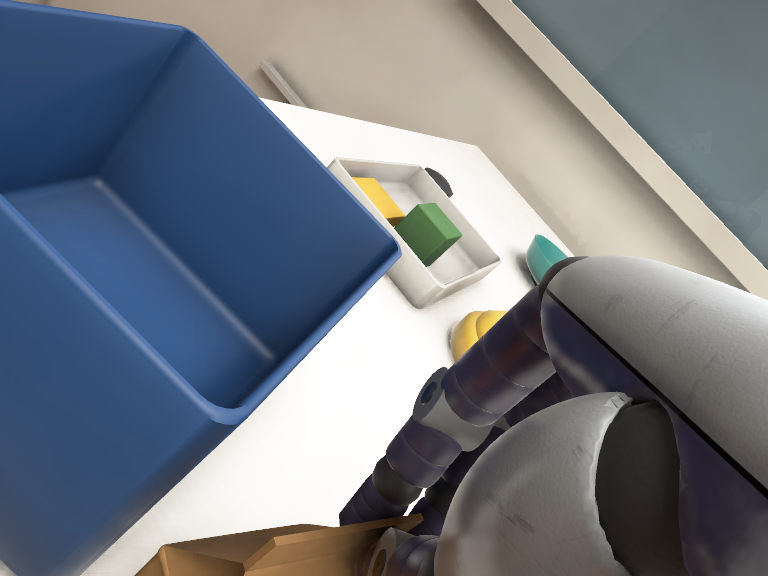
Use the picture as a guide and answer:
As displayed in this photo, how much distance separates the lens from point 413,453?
163 mm

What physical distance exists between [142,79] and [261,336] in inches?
5.94

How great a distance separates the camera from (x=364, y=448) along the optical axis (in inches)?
14.20

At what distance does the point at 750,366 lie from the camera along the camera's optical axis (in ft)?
0.228

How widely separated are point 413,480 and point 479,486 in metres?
0.076

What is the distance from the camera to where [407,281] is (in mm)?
533

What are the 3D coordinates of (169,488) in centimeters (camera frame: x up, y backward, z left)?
(-5.6, -16.7, 6.0)

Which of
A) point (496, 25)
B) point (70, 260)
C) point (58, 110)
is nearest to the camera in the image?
point (58, 110)

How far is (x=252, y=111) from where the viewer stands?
1.003 ft

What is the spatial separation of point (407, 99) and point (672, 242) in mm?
702

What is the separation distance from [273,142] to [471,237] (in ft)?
1.471

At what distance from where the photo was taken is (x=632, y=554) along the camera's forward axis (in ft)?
0.244

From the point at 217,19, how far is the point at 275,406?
64.32 inches

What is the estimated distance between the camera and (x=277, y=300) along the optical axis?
0.337 metres

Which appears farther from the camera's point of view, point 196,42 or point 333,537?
point 196,42

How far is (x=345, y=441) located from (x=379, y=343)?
115mm

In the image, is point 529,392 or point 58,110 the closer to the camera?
point 529,392

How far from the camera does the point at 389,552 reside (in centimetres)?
14.4

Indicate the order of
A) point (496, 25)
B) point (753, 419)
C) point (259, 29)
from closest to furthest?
point (753, 419), point (496, 25), point (259, 29)

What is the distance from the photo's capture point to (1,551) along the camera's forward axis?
18.8cm

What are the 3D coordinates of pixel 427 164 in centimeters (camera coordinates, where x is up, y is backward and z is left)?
(18.9, -91.1, -6.7)

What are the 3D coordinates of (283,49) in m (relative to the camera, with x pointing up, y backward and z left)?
(0.644, -1.605, 0.271)

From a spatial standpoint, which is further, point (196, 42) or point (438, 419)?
point (196, 42)
